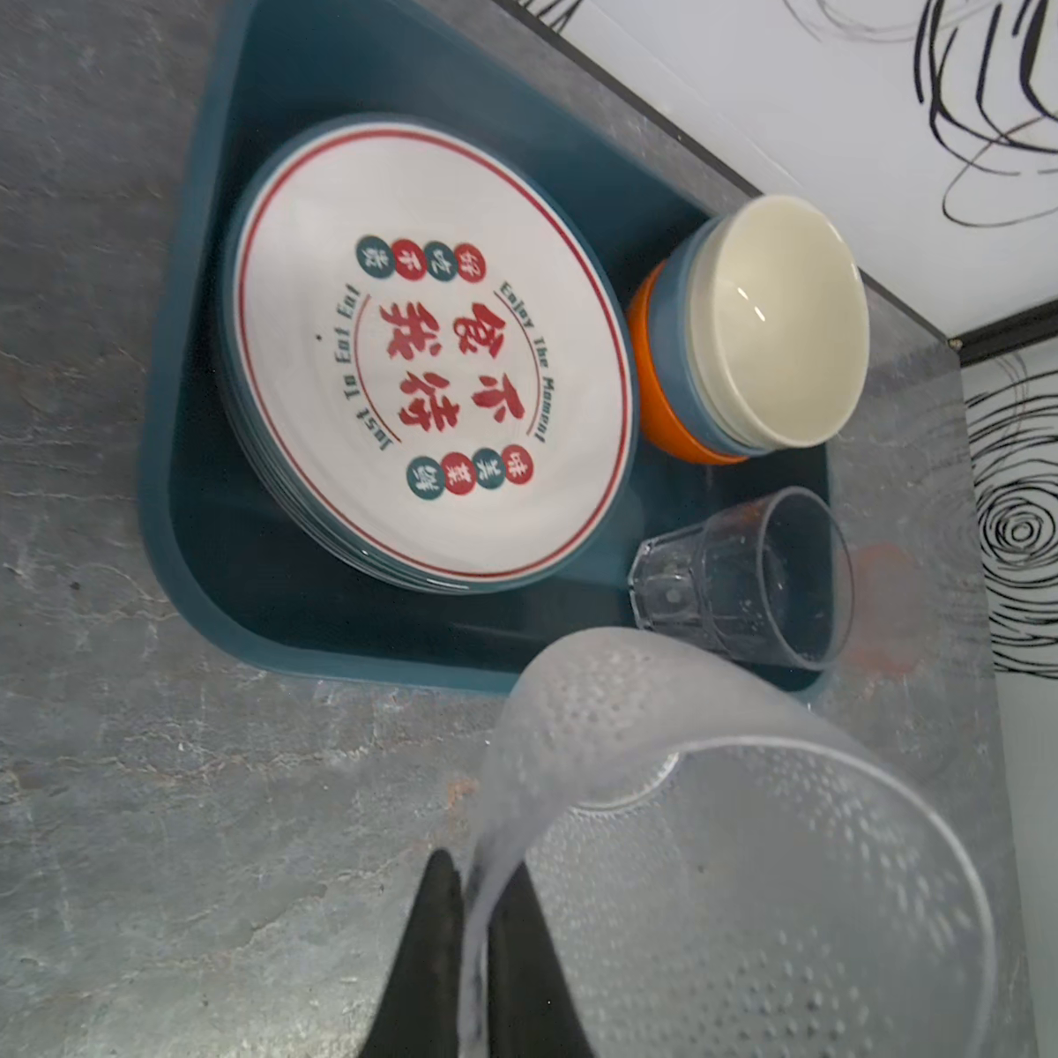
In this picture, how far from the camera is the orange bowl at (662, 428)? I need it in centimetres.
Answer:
Around 31.7 cm.
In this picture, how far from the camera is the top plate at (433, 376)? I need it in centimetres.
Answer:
Around 26.8 cm.
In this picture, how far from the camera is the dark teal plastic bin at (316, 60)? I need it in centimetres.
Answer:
Around 23.8 cm.
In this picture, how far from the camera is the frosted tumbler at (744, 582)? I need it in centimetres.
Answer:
Around 28.2 cm.
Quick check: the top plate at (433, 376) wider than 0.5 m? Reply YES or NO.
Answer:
NO.
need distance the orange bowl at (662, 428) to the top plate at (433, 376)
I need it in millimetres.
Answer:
Around 129 mm.
